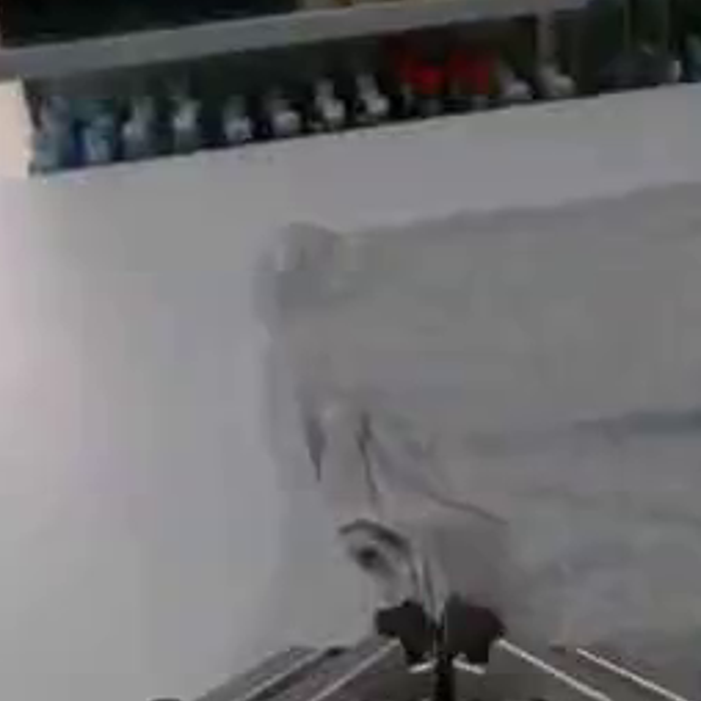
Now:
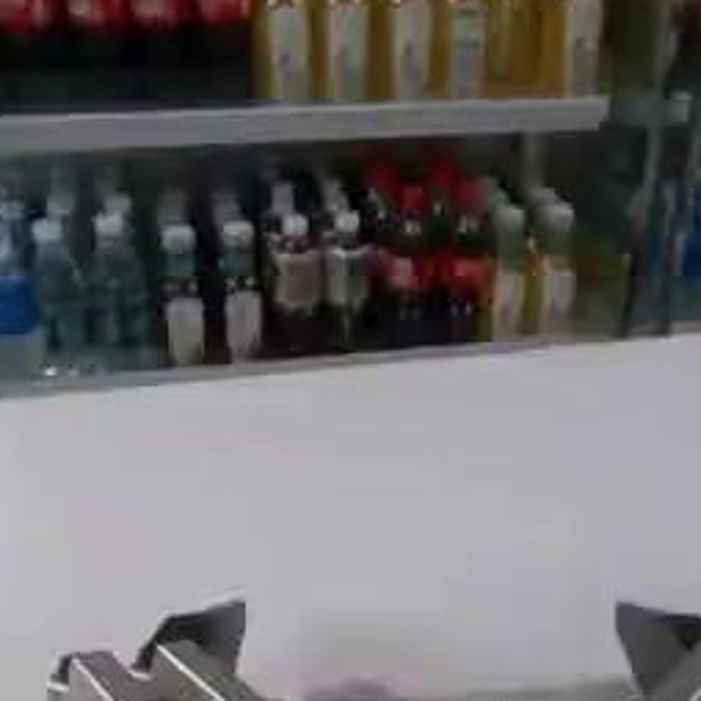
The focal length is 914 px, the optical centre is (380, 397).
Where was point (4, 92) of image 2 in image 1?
[93, 18]
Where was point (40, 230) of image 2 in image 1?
[128, 131]
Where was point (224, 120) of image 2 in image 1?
[272, 25]
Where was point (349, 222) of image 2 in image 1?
[379, 106]
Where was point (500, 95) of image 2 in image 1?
out of view
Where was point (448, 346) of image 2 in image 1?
hidden
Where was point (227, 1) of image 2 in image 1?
out of view
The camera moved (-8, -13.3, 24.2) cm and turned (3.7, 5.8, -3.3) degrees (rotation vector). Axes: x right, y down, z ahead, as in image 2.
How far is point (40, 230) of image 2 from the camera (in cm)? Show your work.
In image 1: (128, 131)
Lens distortion: small
With the camera's turn undone = (128, 131) rotated by (-3.7, -5.8, 3.3) degrees = (45, 169)
Disparity in y = 169 − 230 = -61 px
Pixels from centre = 169 − 397 = -228 px
Depth = (focal length × move down − pixels from centre × move ahead) / disparity = (914 × (-13.3) − (-228) × 24.2) / (-61) = (-12156.2 − (-5517.6)) / (-61) = -6638.6 / (-61) = 108.8 cm
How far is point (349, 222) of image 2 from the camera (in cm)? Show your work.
In image 1: (379, 106)
Lens distortion: small
With the camera's turn undone = (379, 106) rotated by (-3.7, -5.8, 3.3) degrees = (302, 166)
Disparity in y = 166 − 222 = -56 px
Pixels from centre = 166 − 397 = -231 px
Depth = (focal length × move down − pixels from centre × move ahead) / disparity = (914 × (-13.3) − (-231) × 24.2) / (-56) = (-12156.2 − (-5590.2)) / (-56) = -6566 / (-56) = 117.2 cm
